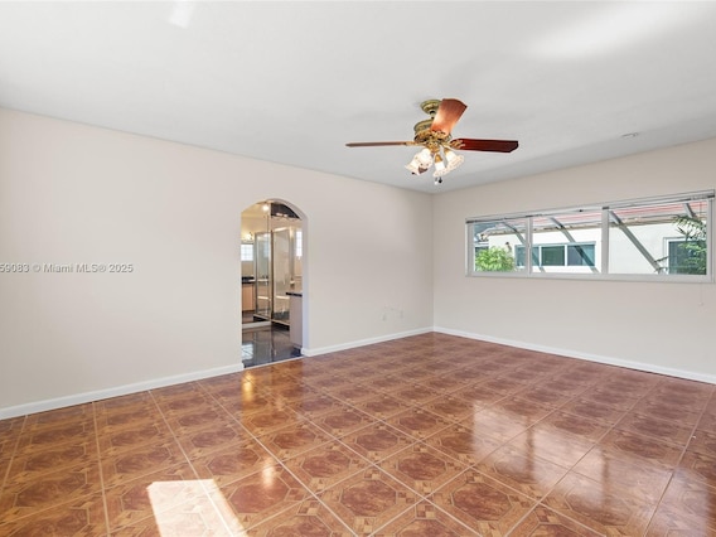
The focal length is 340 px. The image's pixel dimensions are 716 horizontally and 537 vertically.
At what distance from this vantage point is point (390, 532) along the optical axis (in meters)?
1.63

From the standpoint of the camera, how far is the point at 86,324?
130 inches

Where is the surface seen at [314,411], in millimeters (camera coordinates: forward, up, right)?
(3001, -1240, -368)

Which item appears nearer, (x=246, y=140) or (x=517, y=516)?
(x=517, y=516)

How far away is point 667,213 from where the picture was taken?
385 cm

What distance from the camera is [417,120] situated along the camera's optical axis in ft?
10.1

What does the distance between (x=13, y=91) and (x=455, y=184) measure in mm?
5098

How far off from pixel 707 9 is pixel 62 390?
5288 mm

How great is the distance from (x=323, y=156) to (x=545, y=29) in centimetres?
277

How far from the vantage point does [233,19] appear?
189 centimetres

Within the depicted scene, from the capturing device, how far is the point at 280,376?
3975 millimetres

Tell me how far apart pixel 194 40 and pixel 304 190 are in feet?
8.84

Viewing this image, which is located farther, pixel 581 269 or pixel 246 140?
pixel 581 269

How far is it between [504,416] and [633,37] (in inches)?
108

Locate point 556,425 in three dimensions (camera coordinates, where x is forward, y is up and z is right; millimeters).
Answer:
(2647, -1244, 1579)

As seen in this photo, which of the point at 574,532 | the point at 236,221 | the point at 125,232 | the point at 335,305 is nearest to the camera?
the point at 574,532

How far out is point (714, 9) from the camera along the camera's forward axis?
1682 mm

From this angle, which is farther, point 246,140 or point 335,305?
point 335,305

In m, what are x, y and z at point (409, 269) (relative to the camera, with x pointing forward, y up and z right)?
(6.05, -0.01, 0.92)

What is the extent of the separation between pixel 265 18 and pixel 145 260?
2698mm

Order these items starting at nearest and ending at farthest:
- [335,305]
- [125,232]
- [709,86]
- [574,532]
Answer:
[574,532] → [709,86] → [125,232] → [335,305]

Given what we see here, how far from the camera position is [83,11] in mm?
1862

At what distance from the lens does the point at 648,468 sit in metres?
2.07
